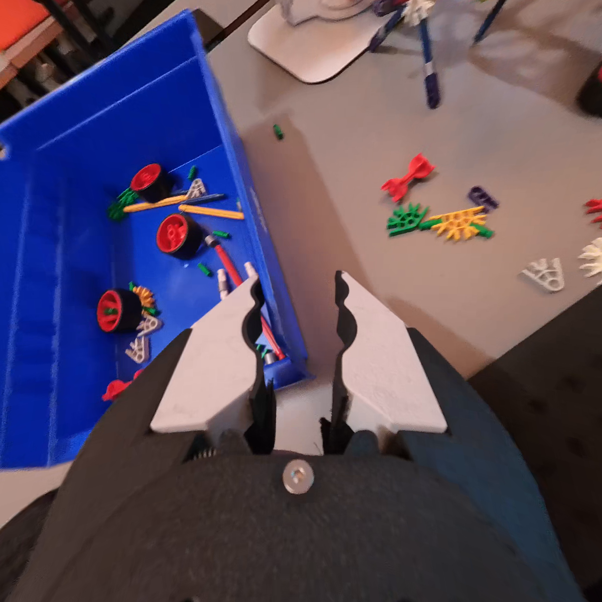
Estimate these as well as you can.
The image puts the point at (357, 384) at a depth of 7.2 cm.
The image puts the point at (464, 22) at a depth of 25.2 cm.
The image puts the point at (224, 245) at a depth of 25.3 cm.
